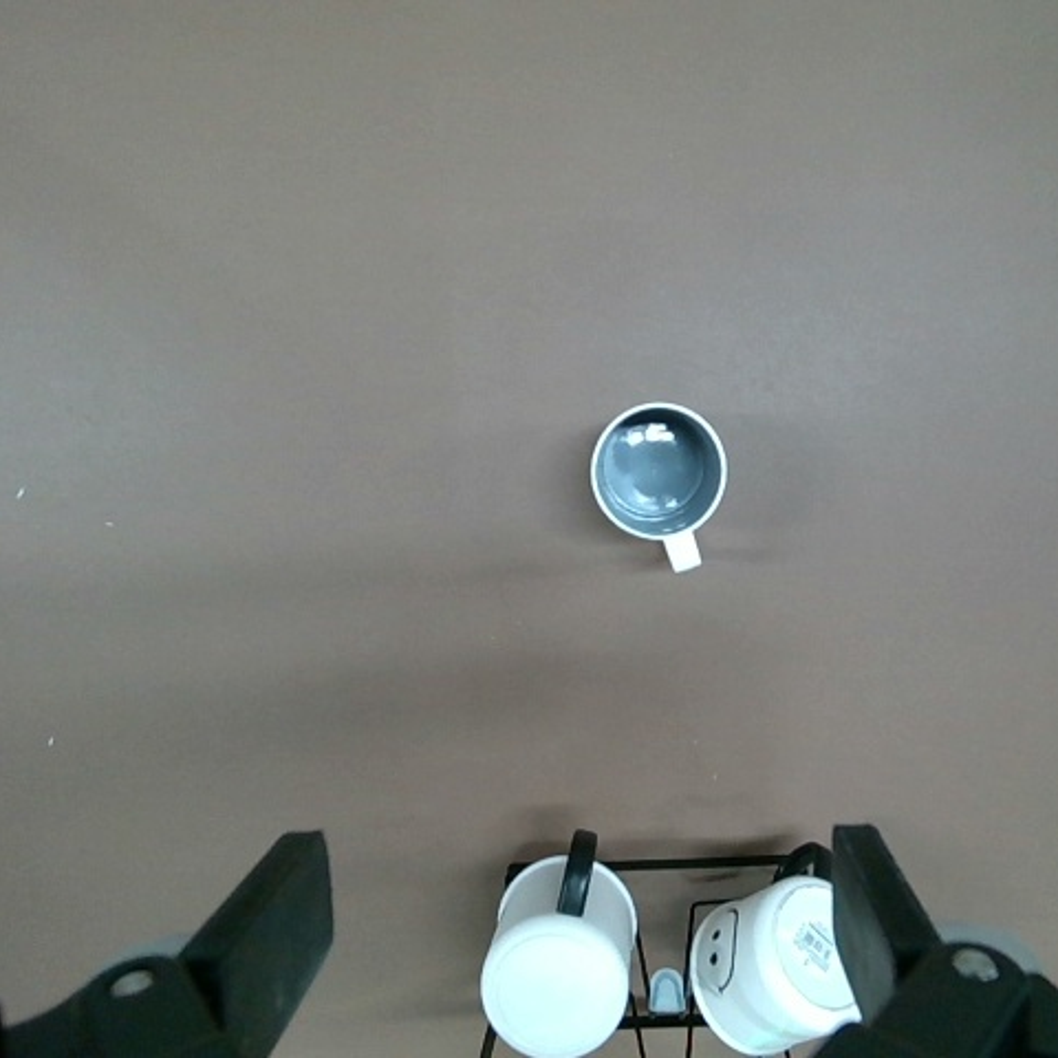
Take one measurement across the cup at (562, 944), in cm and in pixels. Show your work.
Physical size ~ 7.9 cm
Endpoints: (495, 936), (628, 953)
Apparent size = sqrt((628 - 495)**2 + (953 - 936)**2) = 134 px
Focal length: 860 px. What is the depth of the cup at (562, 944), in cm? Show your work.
Depth = focal length * physical size / apparent size = 860 * 7.9 / 134 = 50.7 cm
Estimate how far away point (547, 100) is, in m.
0.578
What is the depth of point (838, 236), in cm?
59.0
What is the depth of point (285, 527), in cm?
61.3
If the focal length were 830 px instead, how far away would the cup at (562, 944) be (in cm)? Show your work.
Depth = focal length * physical size / apparent size = 830 * 7.9 / 134 = 48.9 cm
